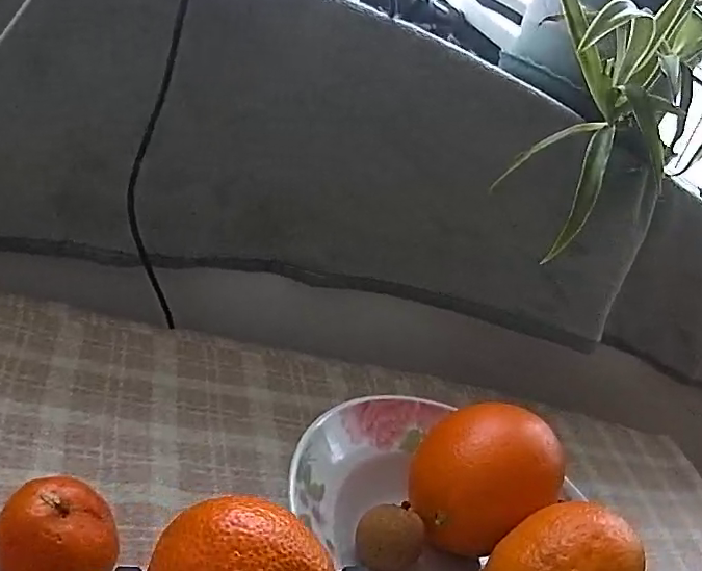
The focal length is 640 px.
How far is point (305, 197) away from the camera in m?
0.369

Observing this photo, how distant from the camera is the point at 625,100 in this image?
0.264 m

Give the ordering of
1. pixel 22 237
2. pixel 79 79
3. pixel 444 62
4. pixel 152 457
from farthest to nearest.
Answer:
pixel 444 62 → pixel 22 237 → pixel 79 79 → pixel 152 457

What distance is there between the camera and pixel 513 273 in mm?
420

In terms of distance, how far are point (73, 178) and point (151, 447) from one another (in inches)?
6.13

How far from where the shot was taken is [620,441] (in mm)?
469

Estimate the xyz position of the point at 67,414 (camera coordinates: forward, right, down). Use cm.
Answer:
(24.7, -11.9, 5.2)

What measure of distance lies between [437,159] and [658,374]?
32.1 cm

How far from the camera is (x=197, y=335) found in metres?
0.346

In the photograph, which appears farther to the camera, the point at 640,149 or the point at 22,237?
the point at 640,149

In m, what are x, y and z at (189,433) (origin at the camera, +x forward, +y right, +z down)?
(0.271, -0.071, 0.065)

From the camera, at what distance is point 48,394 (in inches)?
9.90

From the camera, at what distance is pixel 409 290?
0.418 meters

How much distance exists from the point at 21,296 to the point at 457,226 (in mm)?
261

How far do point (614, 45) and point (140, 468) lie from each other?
0.279m

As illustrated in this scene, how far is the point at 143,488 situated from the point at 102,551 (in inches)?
2.36

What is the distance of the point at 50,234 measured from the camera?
0.326m

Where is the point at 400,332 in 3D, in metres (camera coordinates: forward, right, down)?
(0.426, 0.033, 0.030)

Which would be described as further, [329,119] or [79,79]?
[329,119]

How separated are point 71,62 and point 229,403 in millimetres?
190

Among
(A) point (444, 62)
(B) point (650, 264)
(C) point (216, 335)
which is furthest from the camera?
(B) point (650, 264)

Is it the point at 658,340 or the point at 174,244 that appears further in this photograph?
the point at 658,340

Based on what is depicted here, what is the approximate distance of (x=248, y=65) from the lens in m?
0.319
